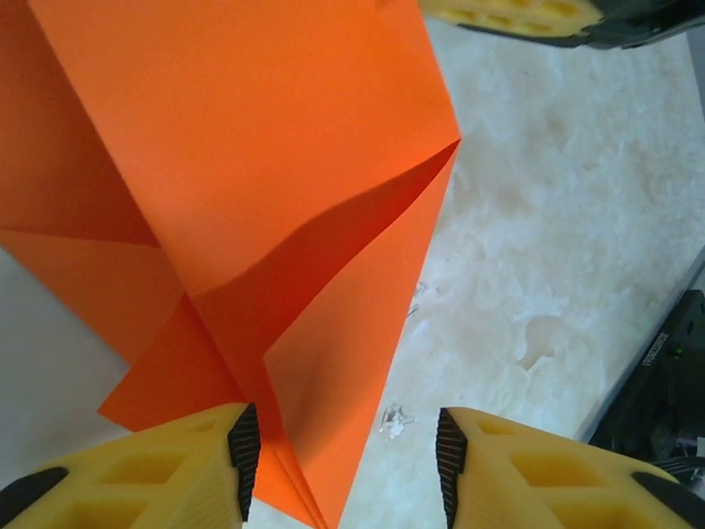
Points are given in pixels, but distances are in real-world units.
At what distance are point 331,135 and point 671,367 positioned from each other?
328 millimetres

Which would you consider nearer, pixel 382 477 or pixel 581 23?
pixel 581 23

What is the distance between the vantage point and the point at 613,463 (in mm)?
66

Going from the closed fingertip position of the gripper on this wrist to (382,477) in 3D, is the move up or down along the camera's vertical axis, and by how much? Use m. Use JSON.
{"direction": "down", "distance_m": 0.050}

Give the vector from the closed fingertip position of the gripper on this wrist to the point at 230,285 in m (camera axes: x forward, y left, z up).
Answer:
(0.009, 0.028, 0.030)

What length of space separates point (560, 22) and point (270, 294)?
0.104 meters

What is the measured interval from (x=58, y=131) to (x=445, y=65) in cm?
16.8

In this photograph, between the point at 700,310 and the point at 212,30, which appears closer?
the point at 212,30

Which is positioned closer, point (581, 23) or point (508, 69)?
point (581, 23)

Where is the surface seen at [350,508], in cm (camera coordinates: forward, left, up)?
(16.5, -0.2, -9.2)

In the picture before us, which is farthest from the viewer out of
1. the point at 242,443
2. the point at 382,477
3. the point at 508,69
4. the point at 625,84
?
the point at 625,84

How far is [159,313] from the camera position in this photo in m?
0.121

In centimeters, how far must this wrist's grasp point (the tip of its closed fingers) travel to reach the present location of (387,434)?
9.1

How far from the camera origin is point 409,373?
0.608ft

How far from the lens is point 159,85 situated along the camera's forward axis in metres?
0.089

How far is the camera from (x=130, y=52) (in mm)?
85

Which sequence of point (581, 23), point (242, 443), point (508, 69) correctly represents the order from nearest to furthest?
point (242, 443) < point (581, 23) < point (508, 69)

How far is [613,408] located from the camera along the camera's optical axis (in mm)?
282

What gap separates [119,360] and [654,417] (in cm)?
33.8

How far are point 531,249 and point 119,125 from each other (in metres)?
0.216

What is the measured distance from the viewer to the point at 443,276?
0.656 ft

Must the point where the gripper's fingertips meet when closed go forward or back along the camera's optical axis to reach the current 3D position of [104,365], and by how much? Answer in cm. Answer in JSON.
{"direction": "forward", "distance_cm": 2.7}

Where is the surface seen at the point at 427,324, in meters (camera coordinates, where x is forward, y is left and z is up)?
(0.193, -0.037, -0.025)

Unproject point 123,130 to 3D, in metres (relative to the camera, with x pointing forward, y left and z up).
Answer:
(0.086, 0.044, 0.027)

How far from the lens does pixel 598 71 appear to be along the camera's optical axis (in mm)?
297

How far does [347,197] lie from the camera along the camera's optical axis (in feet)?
0.385

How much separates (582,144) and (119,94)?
0.282 metres
